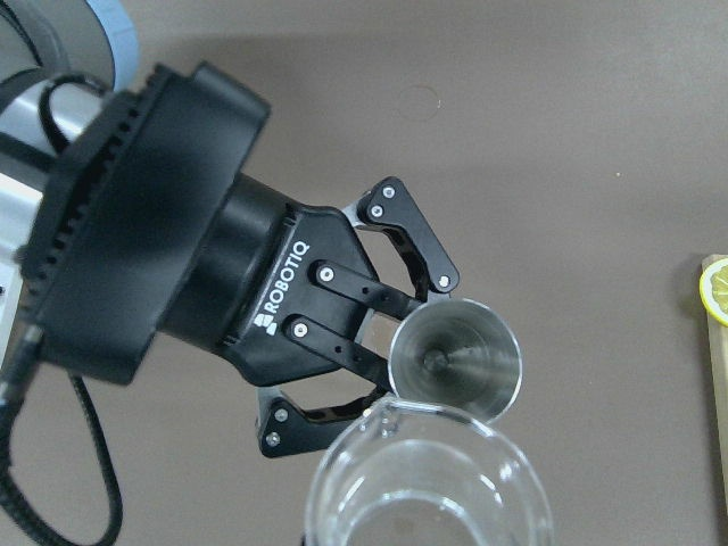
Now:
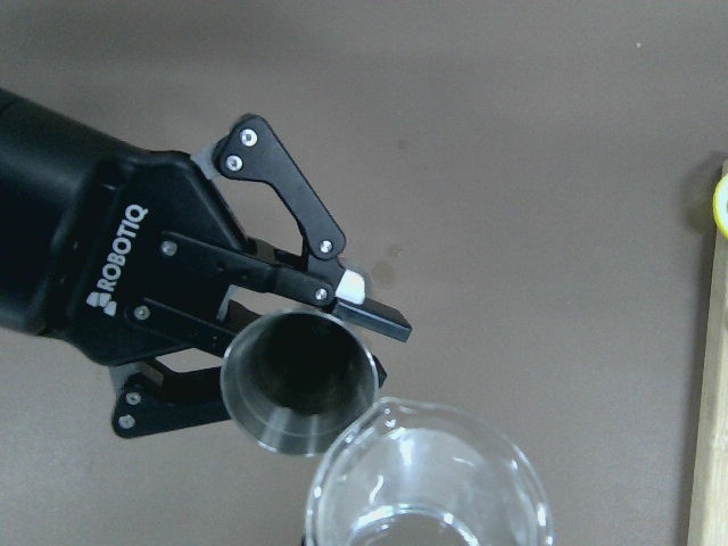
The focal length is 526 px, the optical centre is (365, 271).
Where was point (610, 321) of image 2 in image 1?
[628, 396]
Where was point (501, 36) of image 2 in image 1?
[510, 169]
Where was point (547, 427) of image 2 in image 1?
[585, 497]
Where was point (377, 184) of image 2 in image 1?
hidden
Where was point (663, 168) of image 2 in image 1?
[653, 267]
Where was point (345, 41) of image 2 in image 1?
[386, 172]
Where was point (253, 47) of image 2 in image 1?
[311, 176]
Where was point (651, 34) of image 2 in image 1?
[628, 167]
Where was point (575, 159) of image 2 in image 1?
[580, 261]
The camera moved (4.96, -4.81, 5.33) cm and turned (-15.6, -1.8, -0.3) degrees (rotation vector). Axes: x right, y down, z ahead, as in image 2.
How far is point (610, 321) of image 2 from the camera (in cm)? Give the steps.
Same point in image 1: (628, 396)
Lens distortion: small
Corrected for the turn = (628, 396) rotated by (15.6, 1.8, 0.3) degrees = (641, 253)
Shift in y = 253 - 321 = -68 px
Pixels from centre = 253 - 271 = -18 px
Depth = (focal length * move down - pixels from centre * move ahead) / shift = (526 * (-4.81) - (-18) * 5.33) / (-68) = (-2530.06 - (-95.94)) / (-68) = -2434.12 / (-68) = 35.8 cm
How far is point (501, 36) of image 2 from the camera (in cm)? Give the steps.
Same point in image 1: (510, 169)
Lens distortion: small
Corrected for the turn = (510, 169) rotated by (15.6, 1.8, 0.3) degrees = (544, 7)
Shift in x = 544 - 501 = 43 px
Pixels from centre = 544 - 365 = 179 px
Depth = (focal length * move right - pixels from centre * move ahead) / shift = (526 * 4.96 - 179 * 5.33) / 43 = (2608.96 - 954.07) / 43 = 1654.89 / 43 = 38.5 cm
